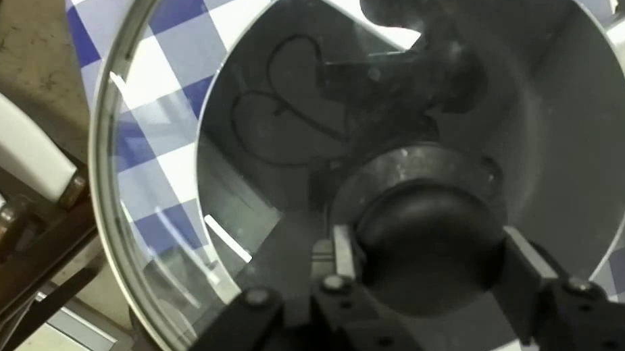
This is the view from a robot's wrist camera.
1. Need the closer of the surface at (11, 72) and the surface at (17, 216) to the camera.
Between the surface at (11, 72) and the surface at (17, 216), the one more in the foreground is the surface at (17, 216).
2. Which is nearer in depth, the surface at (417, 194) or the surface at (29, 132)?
In this photo, of the surface at (417, 194) and the surface at (29, 132), the one closer to the camera is the surface at (417, 194).
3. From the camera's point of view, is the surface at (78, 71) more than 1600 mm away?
No
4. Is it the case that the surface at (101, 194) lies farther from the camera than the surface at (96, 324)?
No
